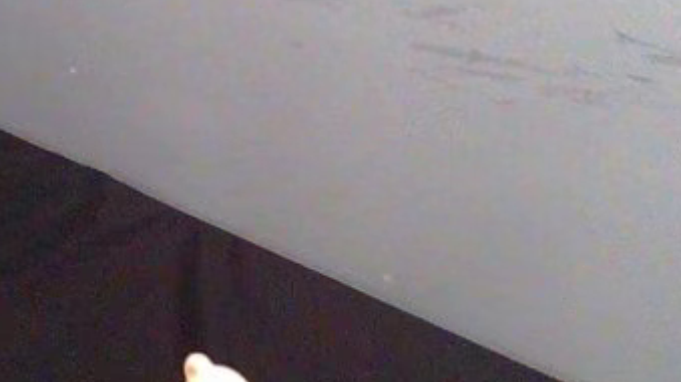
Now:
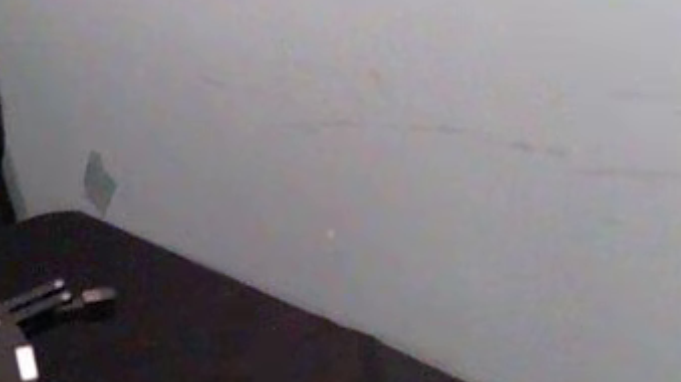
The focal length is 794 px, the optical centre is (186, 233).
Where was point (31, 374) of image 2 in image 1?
out of view
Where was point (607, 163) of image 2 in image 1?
out of view
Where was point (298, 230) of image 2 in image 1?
[41, 67]
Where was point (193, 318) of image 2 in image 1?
out of view
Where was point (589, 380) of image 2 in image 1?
[277, 204]
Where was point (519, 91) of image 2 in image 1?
out of view
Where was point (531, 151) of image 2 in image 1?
out of view
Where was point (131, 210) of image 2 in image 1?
out of view
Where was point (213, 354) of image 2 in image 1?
out of view
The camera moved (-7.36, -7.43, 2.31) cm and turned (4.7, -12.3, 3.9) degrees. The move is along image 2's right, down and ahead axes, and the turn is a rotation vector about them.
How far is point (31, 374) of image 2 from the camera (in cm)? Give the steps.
In image 1: out of view, so can't triangulate
Estimated depth ~ 38.9 cm
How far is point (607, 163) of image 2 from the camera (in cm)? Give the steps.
In image 1: out of view, so can't triangulate
Estimated depth ~ 41.8 cm
